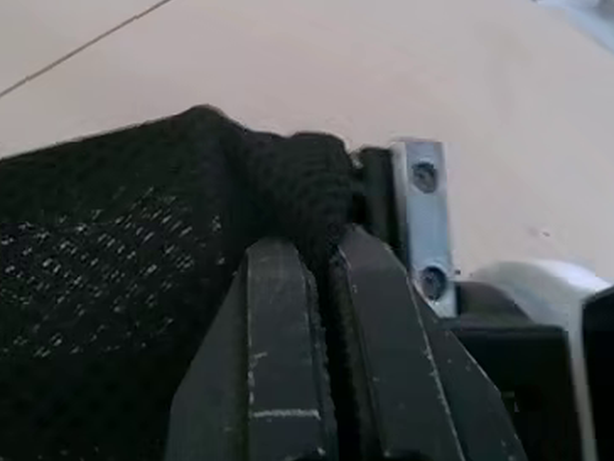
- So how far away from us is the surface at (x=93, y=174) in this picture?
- About 106 millimeters from the camera.
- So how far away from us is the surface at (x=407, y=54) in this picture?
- About 415 millimeters from the camera.
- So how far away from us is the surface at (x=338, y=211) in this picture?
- About 98 millimeters from the camera.
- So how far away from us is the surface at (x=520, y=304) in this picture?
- About 139 millimeters from the camera.
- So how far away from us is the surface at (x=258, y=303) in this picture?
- About 72 millimeters from the camera.
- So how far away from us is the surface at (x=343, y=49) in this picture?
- About 386 millimeters from the camera.
